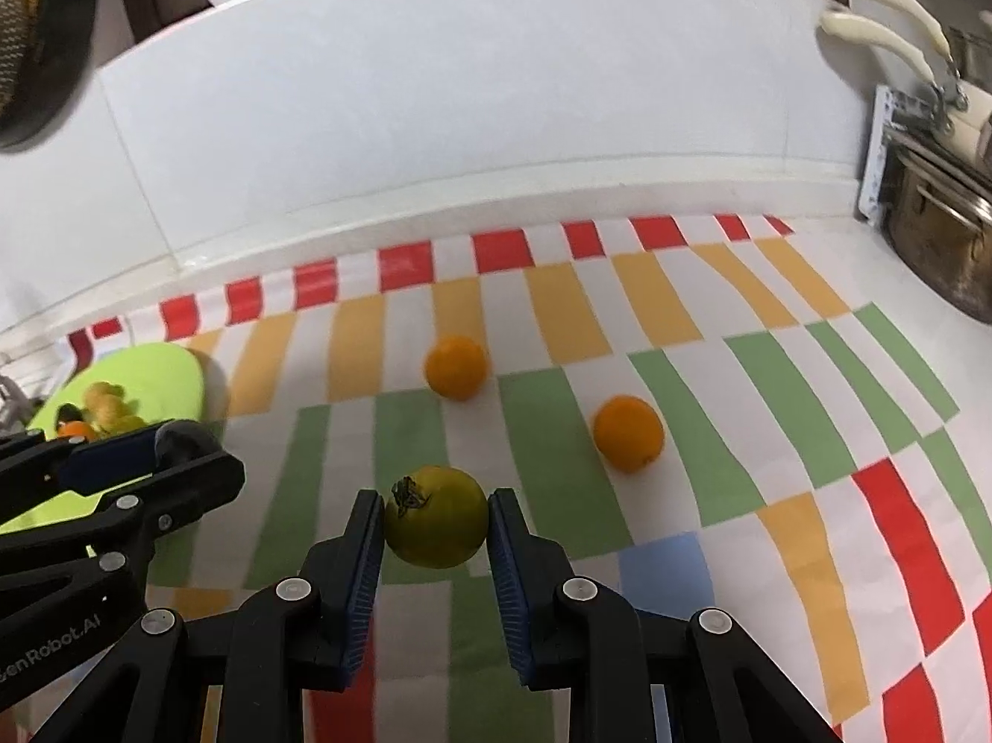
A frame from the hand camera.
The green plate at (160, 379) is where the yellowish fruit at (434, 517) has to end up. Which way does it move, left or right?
left
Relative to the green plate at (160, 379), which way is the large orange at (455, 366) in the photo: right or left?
right
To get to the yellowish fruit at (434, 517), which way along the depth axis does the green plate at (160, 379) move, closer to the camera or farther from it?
closer
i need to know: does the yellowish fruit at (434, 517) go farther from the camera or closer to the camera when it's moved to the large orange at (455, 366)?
farther
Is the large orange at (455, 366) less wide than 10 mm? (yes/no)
no
